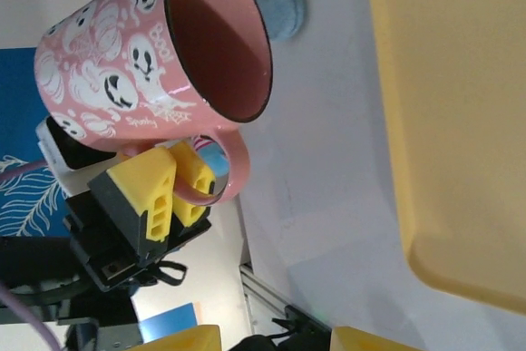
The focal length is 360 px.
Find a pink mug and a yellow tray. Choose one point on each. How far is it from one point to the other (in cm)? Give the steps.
Pink mug: at (137, 73), depth ≈ 17.1 cm
Yellow tray: at (471, 66), depth ≈ 25.4 cm
Gap in the image plane ≈ 21.2 cm
Depth gap = 25.4 - 17.1 = 8.3 cm
Straight-line distance = √(gap in the image plane² + depth gap²) = √(21.2² + 8.3²) = 22.8 cm
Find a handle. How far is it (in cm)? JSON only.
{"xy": [229, 139], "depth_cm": 20.3}
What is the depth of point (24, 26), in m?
0.579
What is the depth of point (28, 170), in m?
0.606
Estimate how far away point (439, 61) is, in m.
0.274
